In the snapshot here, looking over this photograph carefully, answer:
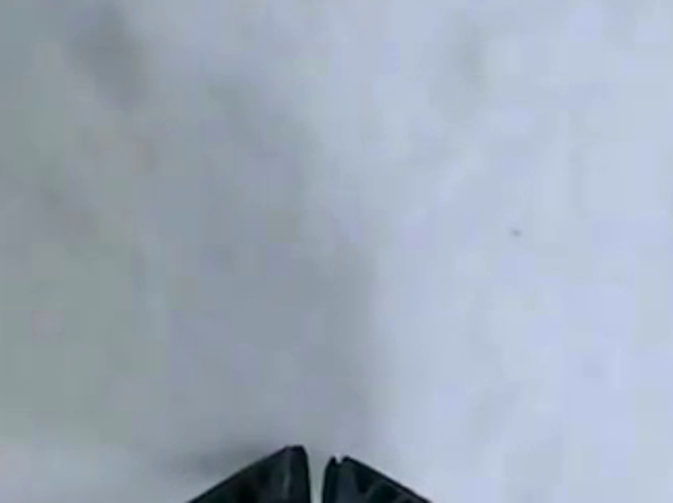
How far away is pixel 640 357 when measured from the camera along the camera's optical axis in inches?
4.58

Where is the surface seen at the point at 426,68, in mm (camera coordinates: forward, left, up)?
(110, -10, 21)

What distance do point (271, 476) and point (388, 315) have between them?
0.081ft

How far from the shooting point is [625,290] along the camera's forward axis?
0.376ft

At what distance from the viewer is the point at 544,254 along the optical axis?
114mm

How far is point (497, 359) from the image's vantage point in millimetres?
117

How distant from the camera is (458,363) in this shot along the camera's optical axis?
0.385 feet

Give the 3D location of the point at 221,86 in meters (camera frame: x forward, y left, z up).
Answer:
(0.111, 0.013, 0.019)

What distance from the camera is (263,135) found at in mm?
112

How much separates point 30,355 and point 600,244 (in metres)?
0.072

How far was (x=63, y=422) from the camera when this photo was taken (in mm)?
120

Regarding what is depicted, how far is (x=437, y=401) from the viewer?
11.9cm

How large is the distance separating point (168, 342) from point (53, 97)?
0.104ft

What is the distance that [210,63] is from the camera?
110 millimetres

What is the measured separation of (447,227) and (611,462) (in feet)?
0.124

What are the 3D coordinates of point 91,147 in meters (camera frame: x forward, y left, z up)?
(0.112, 0.028, 0.012)

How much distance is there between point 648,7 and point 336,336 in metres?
0.052
